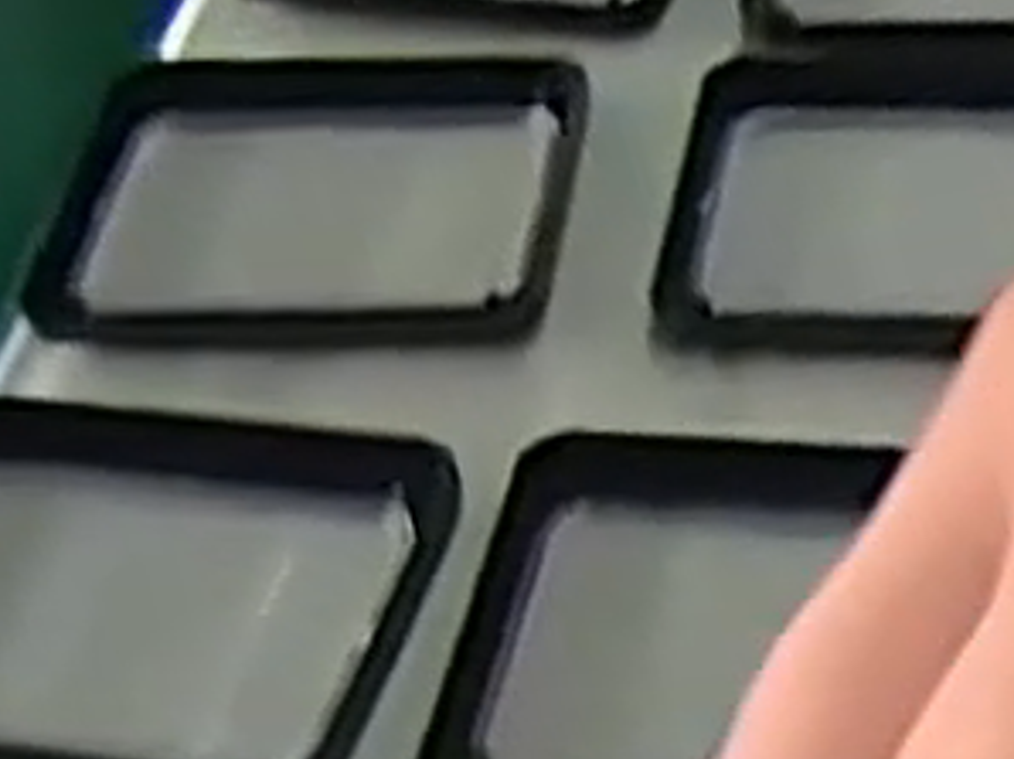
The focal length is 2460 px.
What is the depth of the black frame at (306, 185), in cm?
39.2
